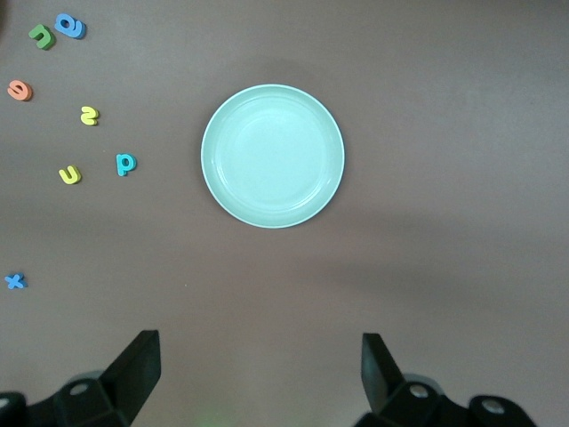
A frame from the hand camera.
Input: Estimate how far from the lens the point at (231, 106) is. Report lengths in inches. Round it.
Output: Estimated at 18 inches.
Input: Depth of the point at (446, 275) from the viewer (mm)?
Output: Around 551 millimetres.
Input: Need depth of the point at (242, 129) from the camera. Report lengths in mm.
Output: The point at (242, 129) sits about 487 millimetres away.
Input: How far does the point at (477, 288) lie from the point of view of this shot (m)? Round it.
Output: 0.56 metres.
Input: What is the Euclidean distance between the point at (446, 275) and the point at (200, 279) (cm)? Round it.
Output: Roughly 40 centimetres in a straight line.
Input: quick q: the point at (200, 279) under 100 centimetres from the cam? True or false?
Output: true
